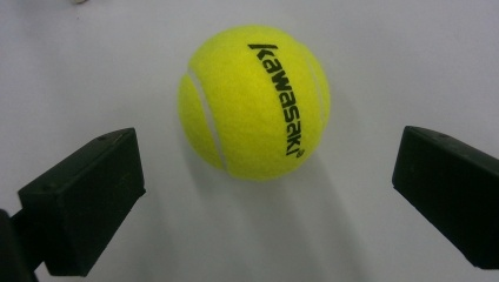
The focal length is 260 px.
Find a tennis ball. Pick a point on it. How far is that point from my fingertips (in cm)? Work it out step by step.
Where the fingertips would meet: pixel (269, 155), depth ≈ 11.2 cm
Tennis ball: pixel (253, 89), depth ≈ 8.5 cm
Forward = object depth − fingertip depth = 8.5 − 11.2 = -2.7 cm
Right of the fingertips ≈ -0.7 cm
Down from the fingertips ≈ -2.4 cm
Total distance = √(forward² + right² + down²) = √((-2.7)² + (-0.7)² + (-2.4)²) = 3.7 cm
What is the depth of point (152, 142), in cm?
14.7
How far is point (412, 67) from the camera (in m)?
0.159
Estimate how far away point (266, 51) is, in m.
0.090
